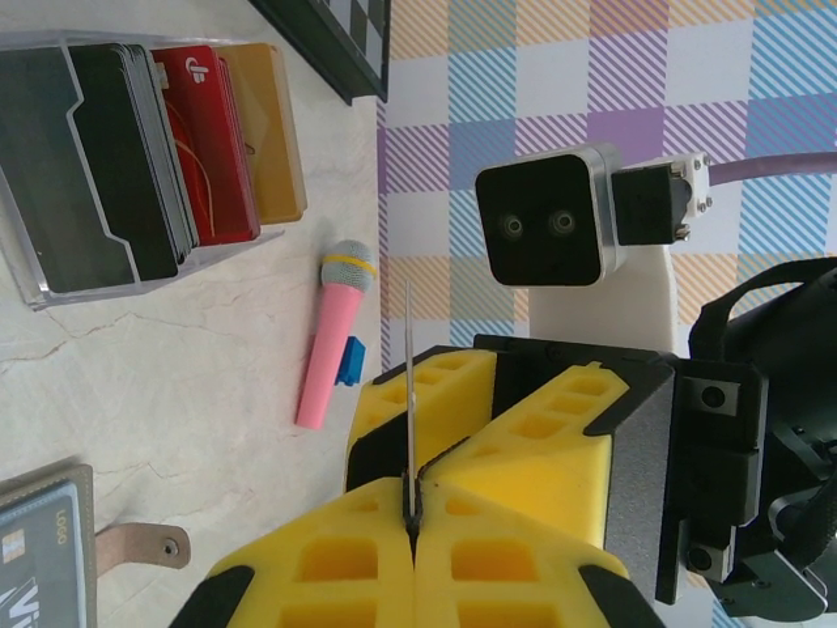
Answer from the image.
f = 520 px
**How far does the hand need to go straight ahead to be even with the black VIP credit card at column 42, row 561?
a: 5 centimeters
b: 8 centimeters
c: 13 centimeters**
b

**What is the lateral distance, with direction, from the gripper tips to the black VIP credit card at column 42, row 561?
a: right by 16 centimeters
b: left by 16 centimeters**
b

